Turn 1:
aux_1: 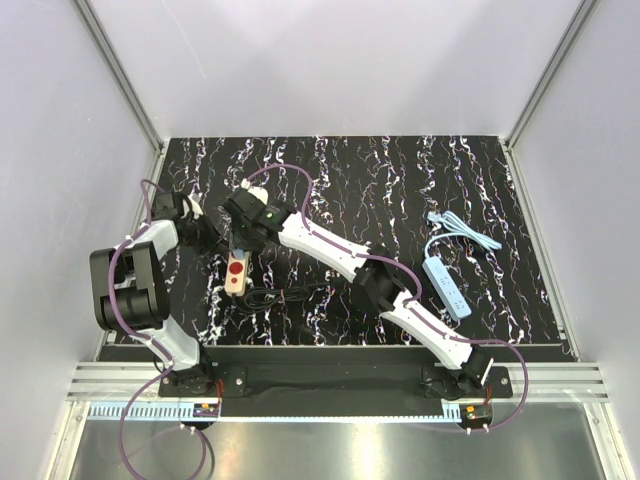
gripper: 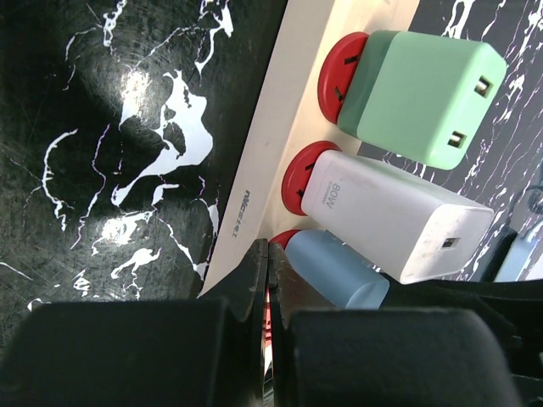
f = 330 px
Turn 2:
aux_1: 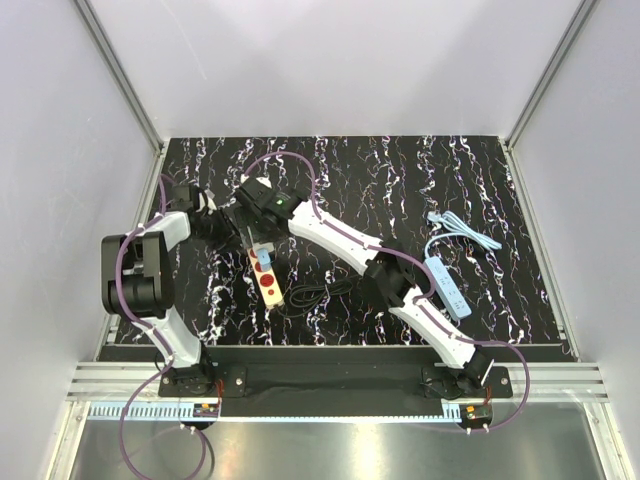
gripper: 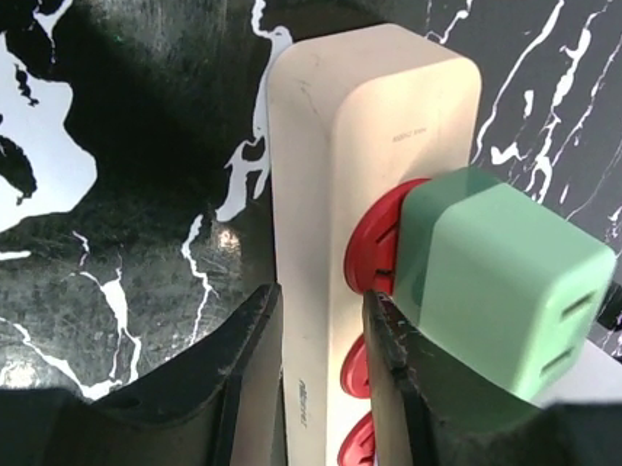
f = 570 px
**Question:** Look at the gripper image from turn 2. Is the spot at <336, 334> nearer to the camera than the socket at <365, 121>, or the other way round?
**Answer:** the socket at <365, 121>

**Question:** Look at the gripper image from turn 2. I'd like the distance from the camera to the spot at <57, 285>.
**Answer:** 5.4 inches

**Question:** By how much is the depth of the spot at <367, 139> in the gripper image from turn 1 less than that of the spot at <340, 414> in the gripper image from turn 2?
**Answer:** 2.2 inches

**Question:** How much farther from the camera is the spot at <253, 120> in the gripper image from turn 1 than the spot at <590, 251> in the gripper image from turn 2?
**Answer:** 1.3 inches

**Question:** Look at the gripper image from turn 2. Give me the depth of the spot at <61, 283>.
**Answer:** 5.4 inches

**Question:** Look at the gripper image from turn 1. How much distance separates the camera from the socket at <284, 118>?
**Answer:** 5.3 inches

